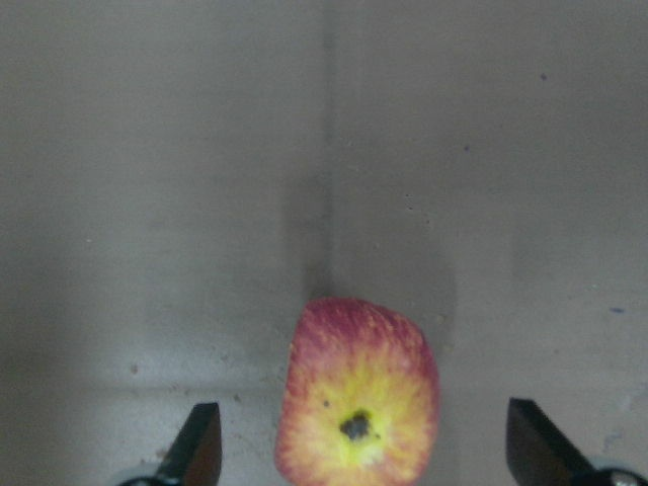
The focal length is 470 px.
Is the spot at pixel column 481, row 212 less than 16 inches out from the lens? Yes
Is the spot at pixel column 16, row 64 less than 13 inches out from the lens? Yes
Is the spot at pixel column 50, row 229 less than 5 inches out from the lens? No
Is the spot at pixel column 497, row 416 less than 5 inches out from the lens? No
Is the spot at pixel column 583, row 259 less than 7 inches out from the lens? No
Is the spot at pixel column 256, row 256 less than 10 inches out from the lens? Yes
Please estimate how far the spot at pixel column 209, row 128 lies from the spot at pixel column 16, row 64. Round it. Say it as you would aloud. Three inches
